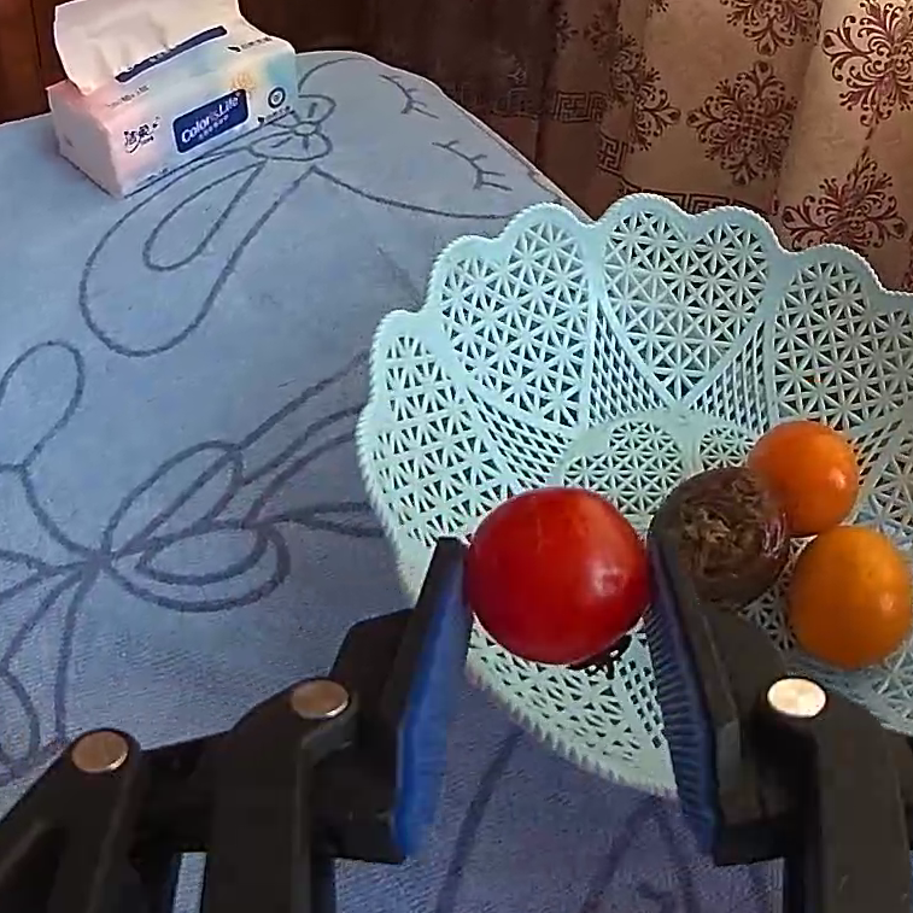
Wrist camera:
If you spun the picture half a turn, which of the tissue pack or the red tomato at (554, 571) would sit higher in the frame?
the red tomato
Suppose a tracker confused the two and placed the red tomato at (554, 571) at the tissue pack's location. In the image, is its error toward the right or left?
left
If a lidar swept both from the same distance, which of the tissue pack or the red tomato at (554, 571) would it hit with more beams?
the tissue pack
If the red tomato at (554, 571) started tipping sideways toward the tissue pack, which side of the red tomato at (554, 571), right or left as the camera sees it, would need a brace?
left
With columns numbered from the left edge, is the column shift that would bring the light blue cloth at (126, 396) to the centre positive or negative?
positive
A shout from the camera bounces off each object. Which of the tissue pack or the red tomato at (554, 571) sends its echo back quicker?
the red tomato
